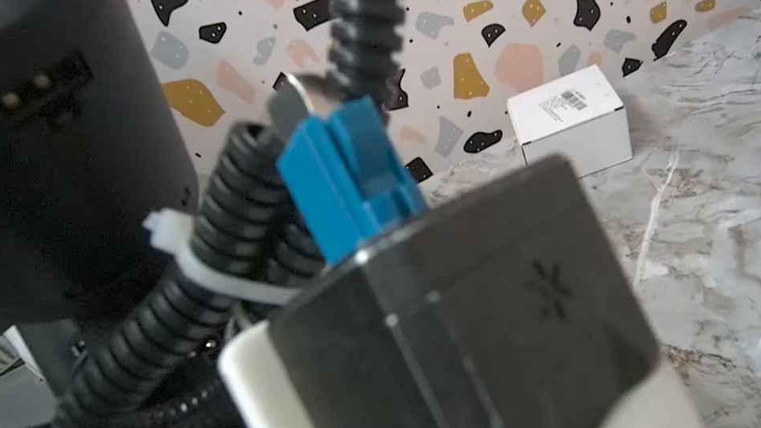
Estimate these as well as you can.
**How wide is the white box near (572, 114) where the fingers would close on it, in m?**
0.091 m

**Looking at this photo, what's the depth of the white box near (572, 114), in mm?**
466 mm

